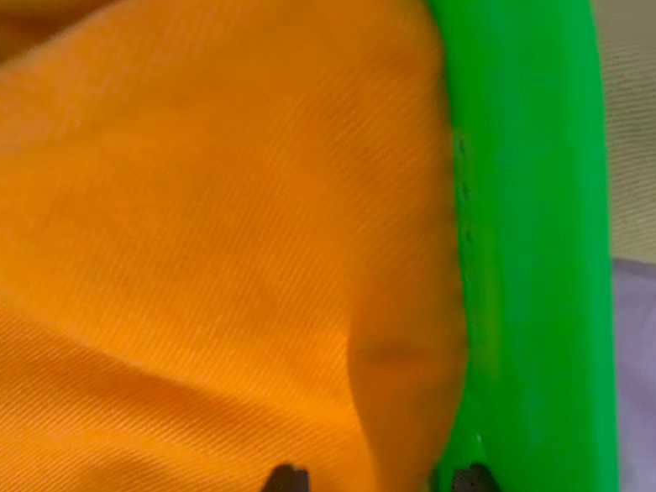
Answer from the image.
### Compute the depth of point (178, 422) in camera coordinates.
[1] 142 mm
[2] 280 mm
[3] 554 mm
1

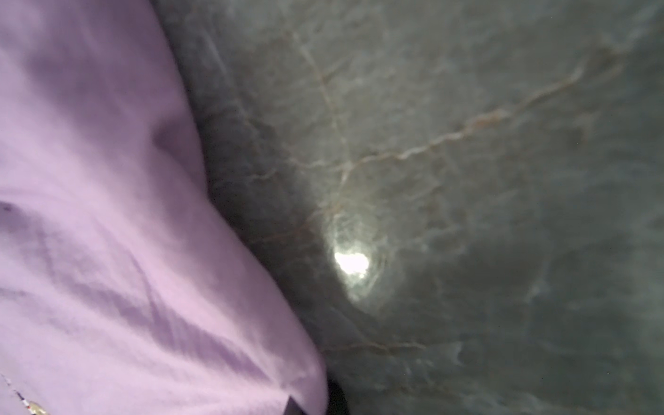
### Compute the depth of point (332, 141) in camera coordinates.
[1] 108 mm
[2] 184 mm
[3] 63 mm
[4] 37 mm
3

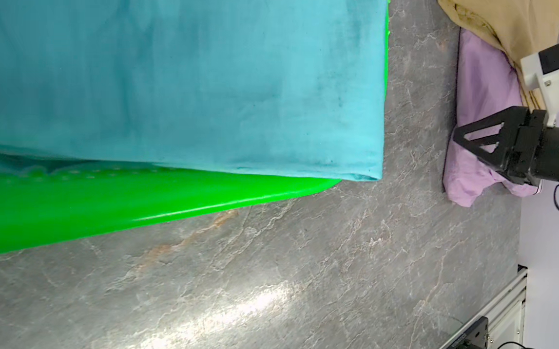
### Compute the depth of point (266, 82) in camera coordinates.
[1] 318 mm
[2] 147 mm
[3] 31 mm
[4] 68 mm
2

